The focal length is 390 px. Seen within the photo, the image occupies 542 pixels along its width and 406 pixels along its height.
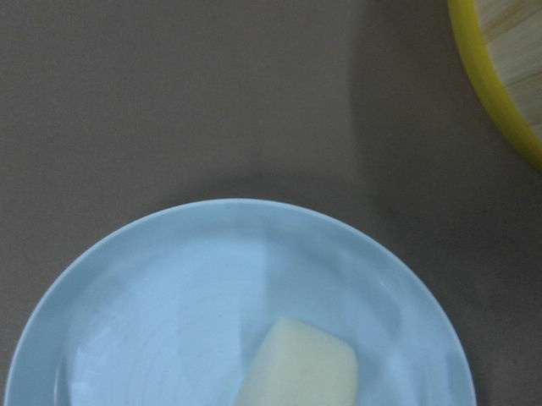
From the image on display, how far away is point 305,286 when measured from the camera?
0.550 feet

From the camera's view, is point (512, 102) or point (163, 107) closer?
point (512, 102)

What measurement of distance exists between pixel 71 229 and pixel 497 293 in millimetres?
188

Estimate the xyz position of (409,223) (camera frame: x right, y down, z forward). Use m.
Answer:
(0.060, 0.008, 0.169)

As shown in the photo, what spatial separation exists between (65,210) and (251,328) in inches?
3.79

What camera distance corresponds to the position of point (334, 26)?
166mm

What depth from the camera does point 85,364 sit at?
16.9cm

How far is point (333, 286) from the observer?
16.6 cm

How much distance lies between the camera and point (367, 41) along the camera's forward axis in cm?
16.6

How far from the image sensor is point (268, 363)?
0.154 meters

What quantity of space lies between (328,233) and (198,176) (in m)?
0.061

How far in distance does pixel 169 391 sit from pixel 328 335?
0.073 meters

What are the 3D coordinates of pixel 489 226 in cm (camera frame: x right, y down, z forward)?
(9.4, 0.9, 16.9)

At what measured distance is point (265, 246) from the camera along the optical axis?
0.545 ft

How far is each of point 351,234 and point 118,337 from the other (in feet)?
0.355

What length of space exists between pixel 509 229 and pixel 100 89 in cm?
18.6

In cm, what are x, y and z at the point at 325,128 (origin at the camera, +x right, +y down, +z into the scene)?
(2.3, -3.2, 16.8)

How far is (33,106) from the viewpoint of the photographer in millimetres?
169

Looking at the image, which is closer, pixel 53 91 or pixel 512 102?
pixel 512 102

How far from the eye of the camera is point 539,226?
0.552ft
